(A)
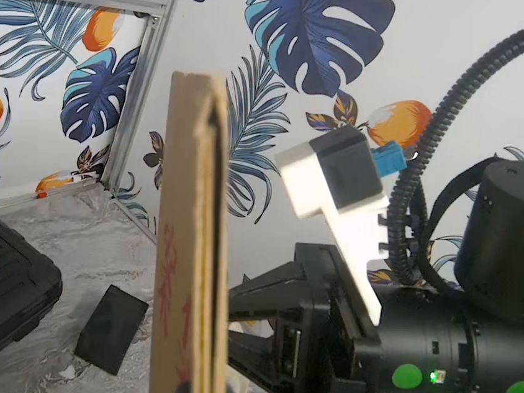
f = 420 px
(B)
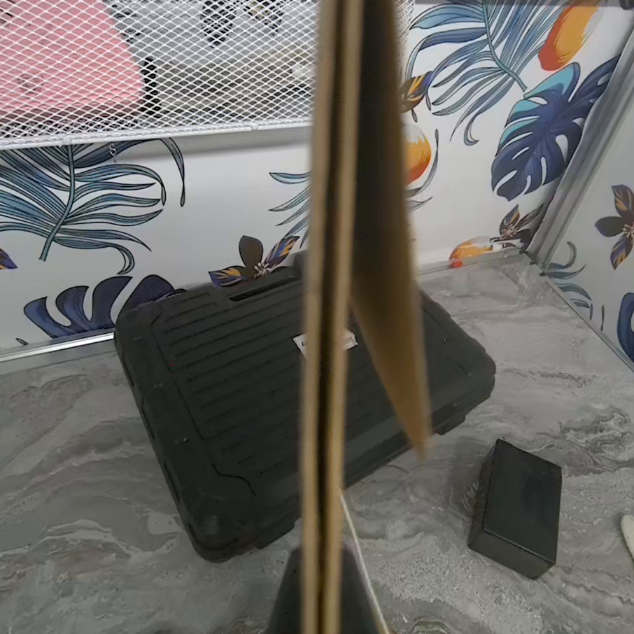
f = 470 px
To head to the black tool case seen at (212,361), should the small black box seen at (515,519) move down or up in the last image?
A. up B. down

A. up

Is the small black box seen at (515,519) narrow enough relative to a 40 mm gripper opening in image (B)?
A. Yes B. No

B. No

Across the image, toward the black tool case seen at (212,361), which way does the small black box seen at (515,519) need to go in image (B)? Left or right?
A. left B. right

A. left

